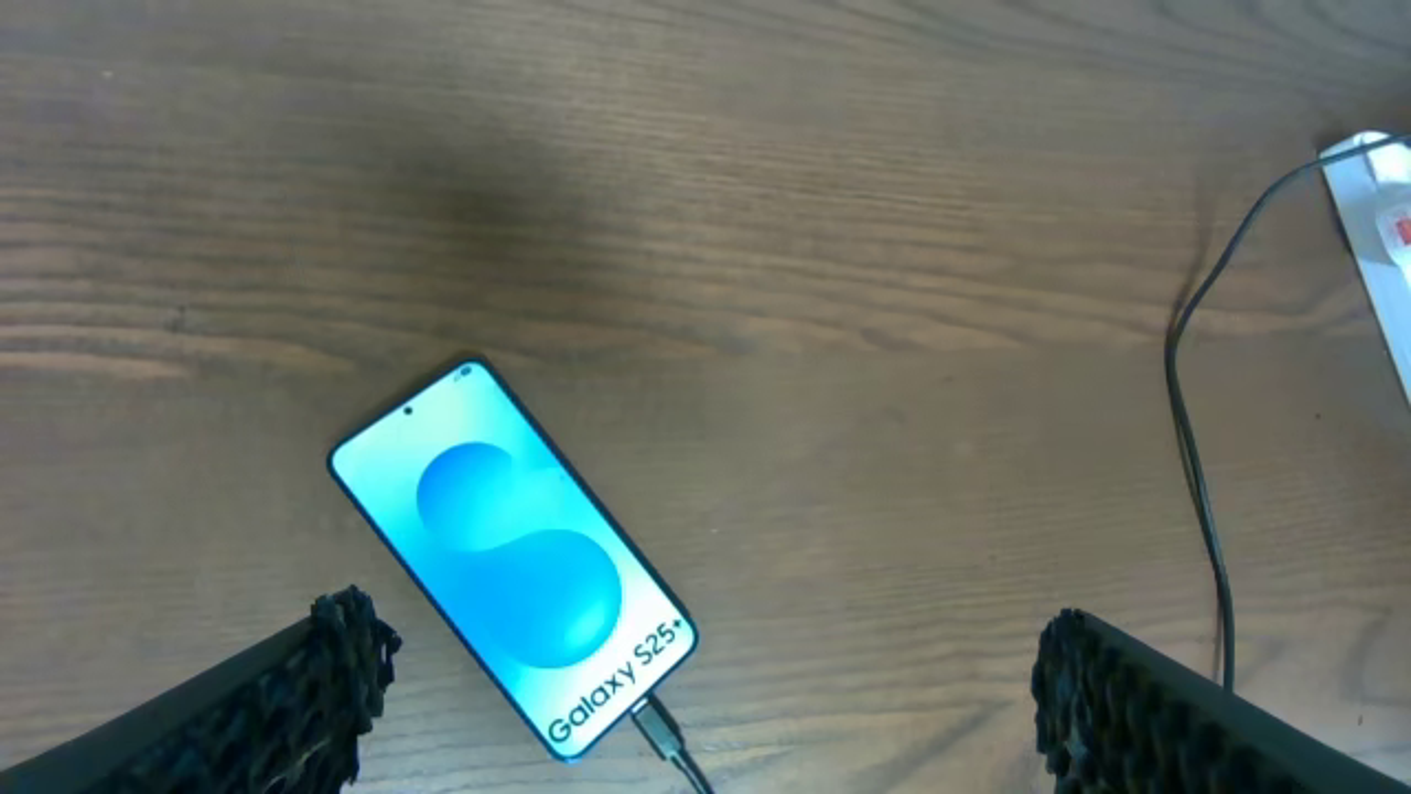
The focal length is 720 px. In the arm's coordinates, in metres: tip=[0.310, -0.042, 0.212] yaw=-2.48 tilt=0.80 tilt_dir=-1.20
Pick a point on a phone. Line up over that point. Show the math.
Phone: pixel (521, 570)
Spot straight below the gripper: (558, 629)
Offset right in the picture ≈ -0.017 m
Offset up in the picture ≈ 0.022 m
Picture right, in the arm's axes = (cos(yaw), sin(yaw)) = (cos(-2.48), sin(-2.48)) = (-0.789, -0.614)
Picture up, in the arm's axes = (-sin(yaw), cos(yaw)) = (0.614, -0.789)
Move = offset right × picture right + offset up × picture up = -0.017 × (-0.789, -0.614) + 0.022 × (0.614, -0.789) = (0.027, -0.007) m
Goal = tip + move = (0.310, -0.042) + (0.027, -0.007) = (0.337, -0.049) m
Length of the move = √(0.027² + (-0.007)²) = 0.028 m
Lined up before the move (within 0.02 m)? 0.028 ≥ 0.02, so no
